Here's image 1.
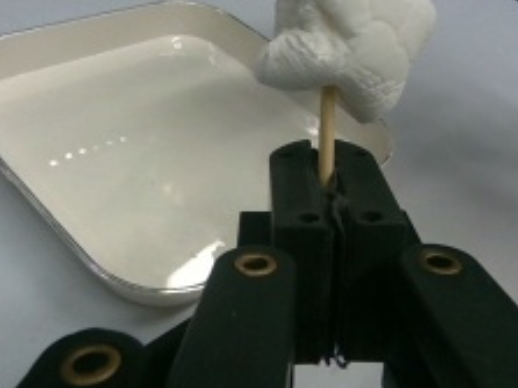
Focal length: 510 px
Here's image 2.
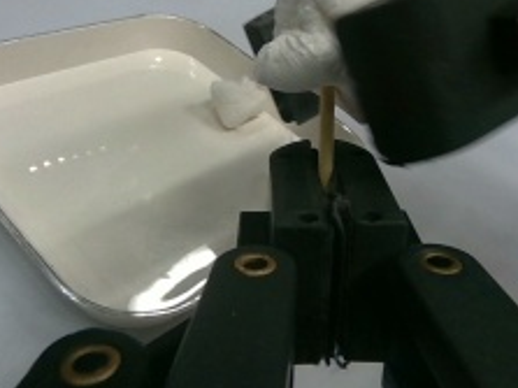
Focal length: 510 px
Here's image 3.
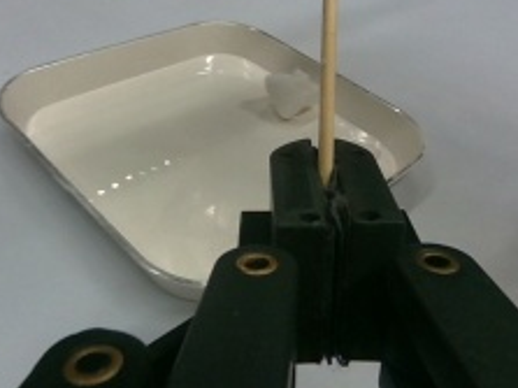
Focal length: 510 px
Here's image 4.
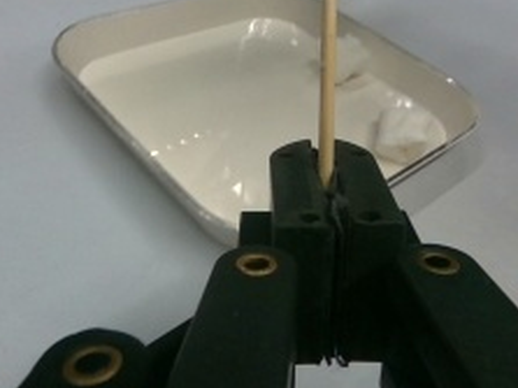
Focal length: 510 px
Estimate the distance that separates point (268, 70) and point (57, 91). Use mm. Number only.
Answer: 101
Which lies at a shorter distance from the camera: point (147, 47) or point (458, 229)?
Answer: point (458, 229)
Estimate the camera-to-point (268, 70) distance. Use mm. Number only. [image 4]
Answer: 254
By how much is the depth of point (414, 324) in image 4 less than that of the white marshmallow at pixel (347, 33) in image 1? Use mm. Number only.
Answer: 29
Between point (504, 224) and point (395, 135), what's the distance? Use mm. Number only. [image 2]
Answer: 189
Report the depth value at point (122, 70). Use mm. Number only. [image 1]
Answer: 247
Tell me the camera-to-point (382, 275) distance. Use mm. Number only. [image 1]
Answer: 79
